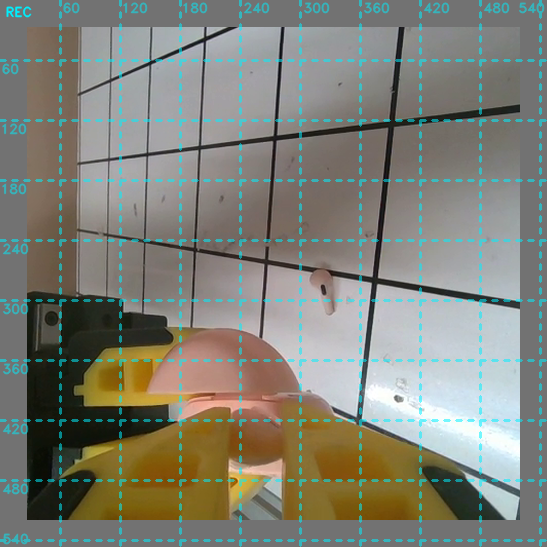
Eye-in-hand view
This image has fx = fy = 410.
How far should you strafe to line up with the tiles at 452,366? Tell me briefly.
118 millimetres right or so.
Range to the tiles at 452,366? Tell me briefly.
About 236 millimetres from the camera.
